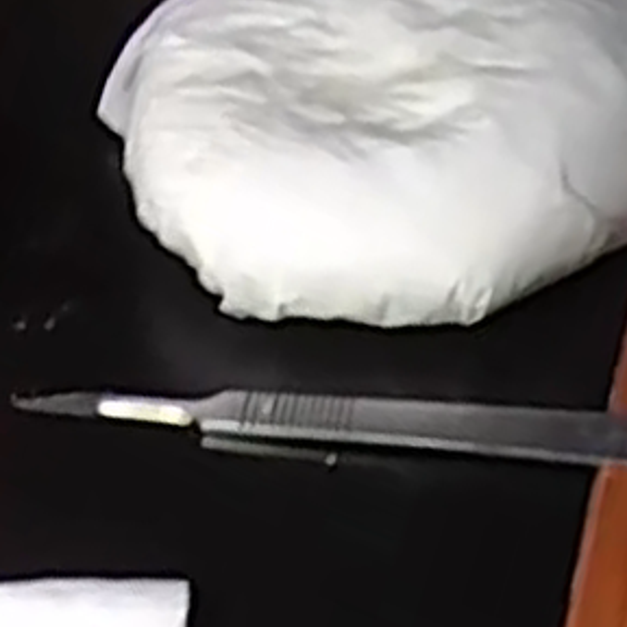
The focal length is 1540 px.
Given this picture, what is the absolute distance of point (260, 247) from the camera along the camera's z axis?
323 mm

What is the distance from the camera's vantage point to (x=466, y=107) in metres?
0.335

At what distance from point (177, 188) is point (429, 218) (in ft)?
0.182

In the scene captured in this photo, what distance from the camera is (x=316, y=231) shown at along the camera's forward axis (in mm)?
320

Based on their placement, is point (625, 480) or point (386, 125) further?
point (386, 125)

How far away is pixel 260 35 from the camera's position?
1.169 ft

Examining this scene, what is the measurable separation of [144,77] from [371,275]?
0.077 m

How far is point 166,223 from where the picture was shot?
33.7cm

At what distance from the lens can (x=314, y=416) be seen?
32.1 centimetres

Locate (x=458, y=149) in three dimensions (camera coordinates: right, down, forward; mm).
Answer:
(30, -34, 325)

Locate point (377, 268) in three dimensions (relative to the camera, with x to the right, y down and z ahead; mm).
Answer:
(13, -9, 320)

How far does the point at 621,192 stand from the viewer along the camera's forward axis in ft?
1.093

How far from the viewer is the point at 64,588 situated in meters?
0.280

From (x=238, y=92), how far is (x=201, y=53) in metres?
0.016

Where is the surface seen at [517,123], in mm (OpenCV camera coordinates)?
(42, -39, 329)

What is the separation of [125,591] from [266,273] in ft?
0.253

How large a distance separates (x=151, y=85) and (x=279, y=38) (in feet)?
0.102

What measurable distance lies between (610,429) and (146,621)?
4.04 inches

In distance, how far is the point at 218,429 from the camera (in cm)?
32.1
